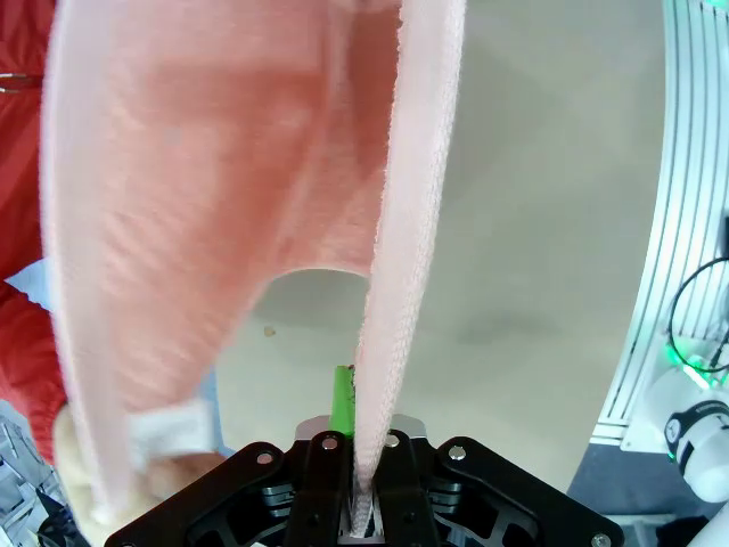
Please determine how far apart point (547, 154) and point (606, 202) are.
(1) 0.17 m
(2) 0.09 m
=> 2
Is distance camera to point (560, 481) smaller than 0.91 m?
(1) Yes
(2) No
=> 1
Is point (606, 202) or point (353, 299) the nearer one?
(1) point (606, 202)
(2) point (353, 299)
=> 1
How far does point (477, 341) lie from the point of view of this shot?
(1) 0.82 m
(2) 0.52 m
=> 2
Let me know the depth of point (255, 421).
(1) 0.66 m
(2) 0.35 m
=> 1
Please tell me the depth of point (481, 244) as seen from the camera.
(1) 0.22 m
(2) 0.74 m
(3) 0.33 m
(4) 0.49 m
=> 4
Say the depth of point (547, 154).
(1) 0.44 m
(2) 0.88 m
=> 1
